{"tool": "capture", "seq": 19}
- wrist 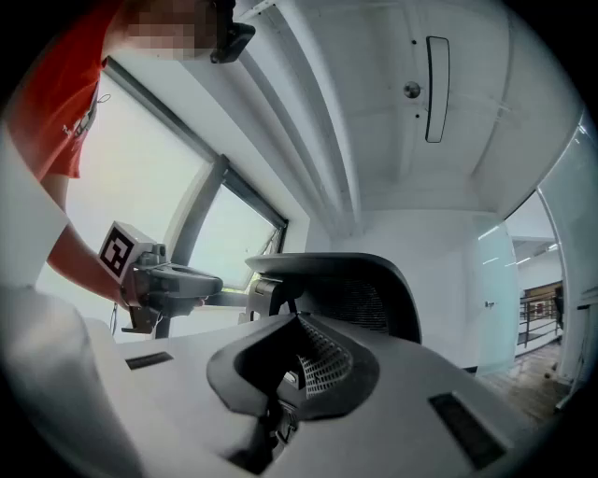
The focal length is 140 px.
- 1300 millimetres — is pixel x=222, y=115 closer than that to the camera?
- yes
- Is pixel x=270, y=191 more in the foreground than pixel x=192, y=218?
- no
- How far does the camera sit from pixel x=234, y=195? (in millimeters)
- 1077 millimetres
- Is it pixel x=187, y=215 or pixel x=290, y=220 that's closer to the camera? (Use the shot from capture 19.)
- pixel x=187, y=215
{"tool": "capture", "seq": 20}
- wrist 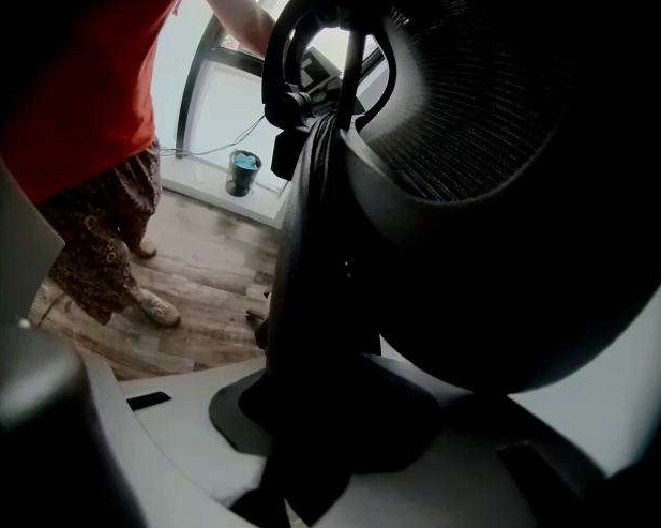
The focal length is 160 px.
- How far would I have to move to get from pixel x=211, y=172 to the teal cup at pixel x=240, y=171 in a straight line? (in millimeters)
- 358 millimetres
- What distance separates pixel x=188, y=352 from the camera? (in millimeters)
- 568 millimetres
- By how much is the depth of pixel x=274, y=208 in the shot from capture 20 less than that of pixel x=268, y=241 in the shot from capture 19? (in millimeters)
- 291 millimetres
